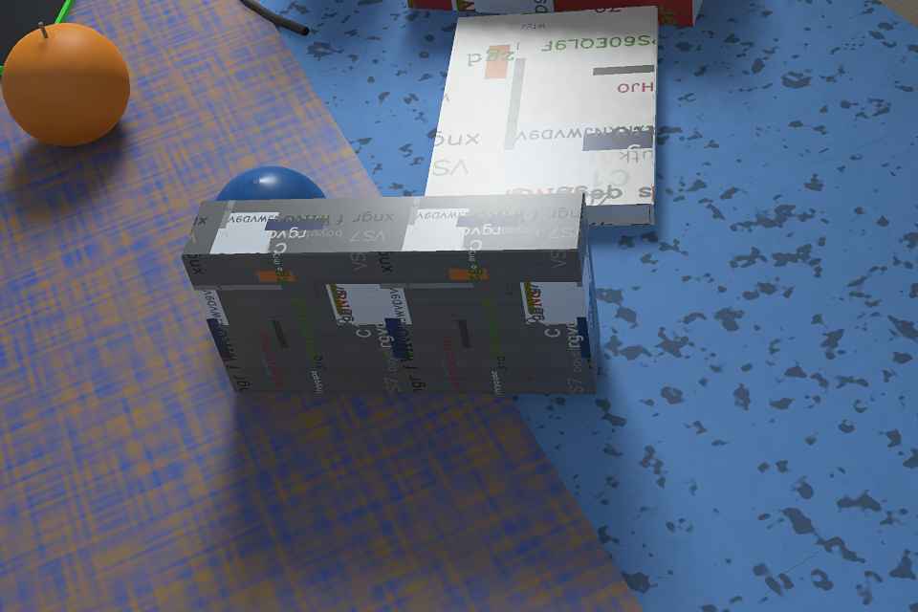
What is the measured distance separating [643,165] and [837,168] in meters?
0.106

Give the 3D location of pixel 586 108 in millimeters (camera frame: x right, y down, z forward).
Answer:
(74, -114, 808)

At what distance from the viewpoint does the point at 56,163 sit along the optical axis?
34.20 inches

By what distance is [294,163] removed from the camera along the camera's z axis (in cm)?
83.4

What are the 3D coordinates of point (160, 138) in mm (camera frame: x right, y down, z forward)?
(-186, -104, 871)

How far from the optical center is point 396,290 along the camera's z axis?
2.098 ft

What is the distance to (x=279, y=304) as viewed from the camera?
0.657 m

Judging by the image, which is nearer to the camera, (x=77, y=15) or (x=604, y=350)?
(x=604, y=350)

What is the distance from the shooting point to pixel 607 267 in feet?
2.418

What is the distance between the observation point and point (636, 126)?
79.0cm

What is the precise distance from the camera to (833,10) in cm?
86.4

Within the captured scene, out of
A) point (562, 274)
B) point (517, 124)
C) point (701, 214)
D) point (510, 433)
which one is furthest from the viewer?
point (517, 124)

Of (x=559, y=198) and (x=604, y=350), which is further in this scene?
(x=604, y=350)

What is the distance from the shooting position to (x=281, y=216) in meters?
0.651

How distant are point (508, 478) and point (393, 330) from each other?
0.287 ft

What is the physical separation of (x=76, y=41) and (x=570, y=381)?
381 millimetres

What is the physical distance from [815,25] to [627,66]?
4.90 inches
